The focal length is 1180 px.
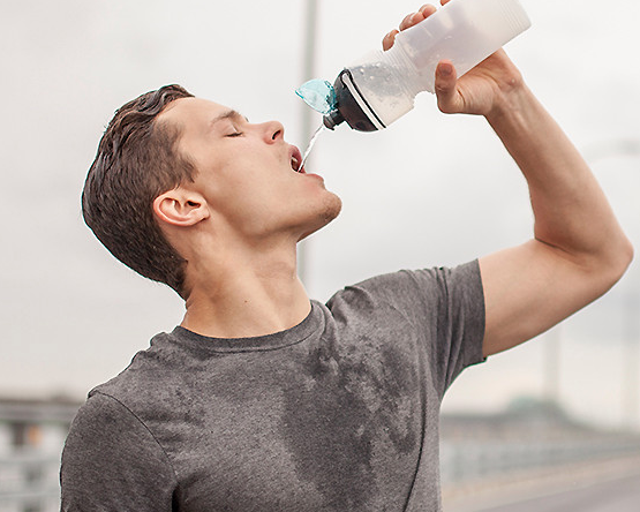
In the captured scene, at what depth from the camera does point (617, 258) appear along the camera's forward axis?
2.49 meters

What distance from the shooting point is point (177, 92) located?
2.17 meters

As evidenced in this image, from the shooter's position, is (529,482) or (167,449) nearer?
(167,449)

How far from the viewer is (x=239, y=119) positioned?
7.06 ft

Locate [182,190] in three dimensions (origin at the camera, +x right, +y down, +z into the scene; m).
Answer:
(-0.24, -0.11, 2.07)

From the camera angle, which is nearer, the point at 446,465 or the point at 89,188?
the point at 89,188

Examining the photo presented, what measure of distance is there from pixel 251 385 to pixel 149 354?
19cm

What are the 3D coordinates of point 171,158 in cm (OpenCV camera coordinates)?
(-26, -17, 207)

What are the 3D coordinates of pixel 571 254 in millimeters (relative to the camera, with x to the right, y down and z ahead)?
(526, -4, 2466)

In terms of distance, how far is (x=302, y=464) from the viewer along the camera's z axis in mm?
1832

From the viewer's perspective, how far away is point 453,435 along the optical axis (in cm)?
3057

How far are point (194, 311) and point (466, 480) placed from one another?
2381 centimetres

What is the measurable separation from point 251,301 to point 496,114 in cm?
66

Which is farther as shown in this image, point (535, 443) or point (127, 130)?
point (535, 443)

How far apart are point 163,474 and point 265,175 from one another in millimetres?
581

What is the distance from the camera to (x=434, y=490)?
2037 mm

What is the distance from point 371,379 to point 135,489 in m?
0.45

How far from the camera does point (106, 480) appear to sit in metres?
1.78

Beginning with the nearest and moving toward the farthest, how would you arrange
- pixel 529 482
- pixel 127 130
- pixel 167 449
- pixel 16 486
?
pixel 167 449, pixel 127 130, pixel 16 486, pixel 529 482

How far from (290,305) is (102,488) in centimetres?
48

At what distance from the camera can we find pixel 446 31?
2370 mm

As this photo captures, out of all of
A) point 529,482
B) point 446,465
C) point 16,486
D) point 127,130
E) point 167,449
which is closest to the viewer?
point 167,449

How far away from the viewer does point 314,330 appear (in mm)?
2019
